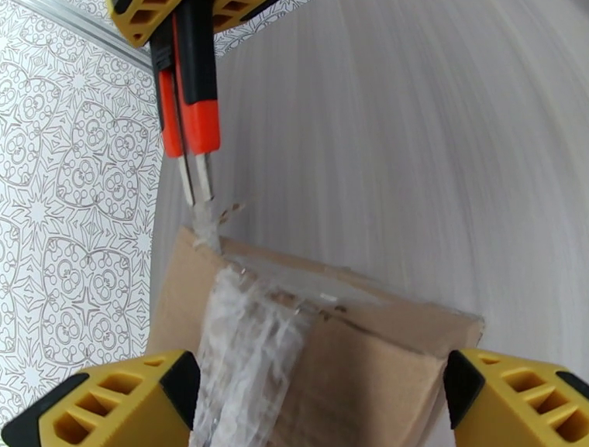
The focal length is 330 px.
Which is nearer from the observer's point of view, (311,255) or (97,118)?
(311,255)

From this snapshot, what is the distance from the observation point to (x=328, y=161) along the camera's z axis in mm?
315

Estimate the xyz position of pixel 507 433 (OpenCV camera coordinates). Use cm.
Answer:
(4.7, 4.9, 4.9)

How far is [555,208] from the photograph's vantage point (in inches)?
6.97

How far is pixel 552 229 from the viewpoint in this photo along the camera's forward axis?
176 mm

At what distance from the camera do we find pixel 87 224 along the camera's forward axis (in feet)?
1.454

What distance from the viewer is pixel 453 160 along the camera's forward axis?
0.237 m

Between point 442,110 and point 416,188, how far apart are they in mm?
75

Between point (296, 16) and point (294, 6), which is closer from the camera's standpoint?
point (296, 16)

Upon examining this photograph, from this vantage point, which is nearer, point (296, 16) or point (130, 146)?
point (296, 16)

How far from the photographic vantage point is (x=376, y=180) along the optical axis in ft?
0.912

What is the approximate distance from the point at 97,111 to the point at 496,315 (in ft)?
2.096

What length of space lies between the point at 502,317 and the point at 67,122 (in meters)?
0.638

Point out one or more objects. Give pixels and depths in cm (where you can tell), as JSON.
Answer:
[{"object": "utility knife", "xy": [192, 104], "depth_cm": 10.8}, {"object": "express box", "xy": [362, 376]}]

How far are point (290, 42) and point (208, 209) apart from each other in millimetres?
370

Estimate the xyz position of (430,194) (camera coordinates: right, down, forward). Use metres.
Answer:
(0.108, -0.023, 0.244)

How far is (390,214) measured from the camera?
0.263 m

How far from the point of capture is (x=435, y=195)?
24.1 cm
